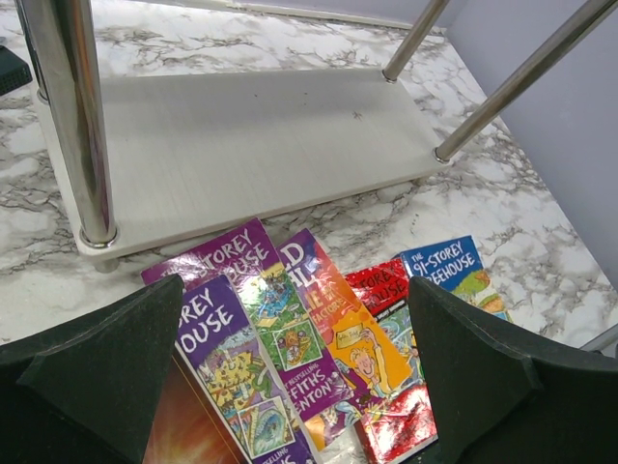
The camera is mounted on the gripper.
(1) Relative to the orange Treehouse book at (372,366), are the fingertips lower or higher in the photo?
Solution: Higher.
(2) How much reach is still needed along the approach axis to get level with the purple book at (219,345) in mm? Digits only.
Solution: 59
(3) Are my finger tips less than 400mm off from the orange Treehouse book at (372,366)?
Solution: Yes.
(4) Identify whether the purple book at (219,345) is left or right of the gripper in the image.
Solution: left
